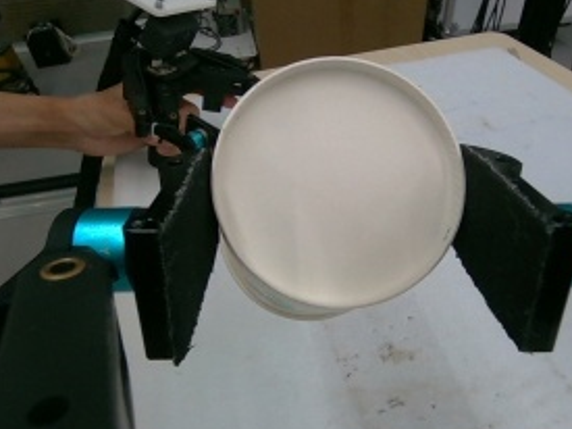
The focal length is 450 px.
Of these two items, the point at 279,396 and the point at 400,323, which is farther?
the point at 400,323

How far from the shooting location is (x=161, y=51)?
1.147 ft

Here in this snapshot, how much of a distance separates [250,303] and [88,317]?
0.26 m

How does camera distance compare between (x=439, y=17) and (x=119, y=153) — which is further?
(x=439, y=17)

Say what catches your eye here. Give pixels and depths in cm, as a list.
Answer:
- held paper cup [338, 180]: 10.1 cm

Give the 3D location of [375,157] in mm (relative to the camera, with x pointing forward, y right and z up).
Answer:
(101, 20, 13)

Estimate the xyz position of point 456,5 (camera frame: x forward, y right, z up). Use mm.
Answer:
(1855, 718, 880)

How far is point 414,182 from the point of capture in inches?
3.96

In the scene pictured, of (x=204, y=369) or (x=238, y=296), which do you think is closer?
(x=204, y=369)

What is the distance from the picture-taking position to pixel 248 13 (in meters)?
2.10

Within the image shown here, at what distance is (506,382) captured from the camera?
0.26m

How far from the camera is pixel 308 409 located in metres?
0.26

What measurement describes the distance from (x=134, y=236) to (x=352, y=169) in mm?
49

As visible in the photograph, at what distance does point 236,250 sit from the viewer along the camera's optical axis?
3.87 inches

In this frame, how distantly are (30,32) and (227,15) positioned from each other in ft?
3.32

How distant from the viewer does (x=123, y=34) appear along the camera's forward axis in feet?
1.25

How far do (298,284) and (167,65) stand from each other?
309 millimetres

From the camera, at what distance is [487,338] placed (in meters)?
0.28
